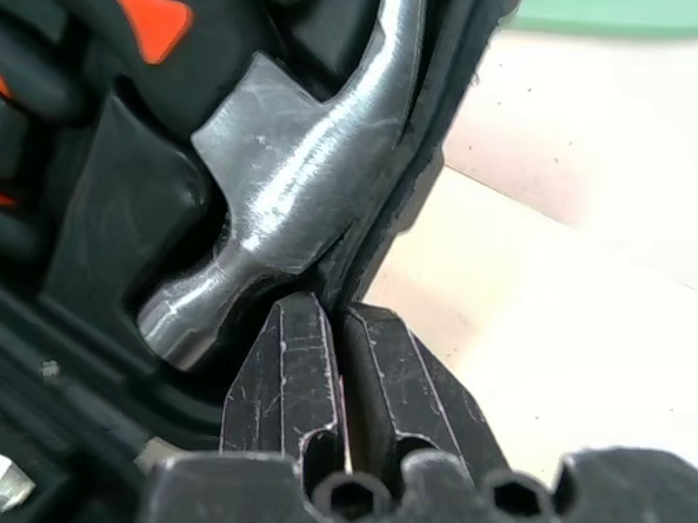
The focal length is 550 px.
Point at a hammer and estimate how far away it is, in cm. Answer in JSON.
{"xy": [284, 192], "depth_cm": 9.8}
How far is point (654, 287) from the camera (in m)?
0.178
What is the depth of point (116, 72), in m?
0.115
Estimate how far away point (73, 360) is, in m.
0.135
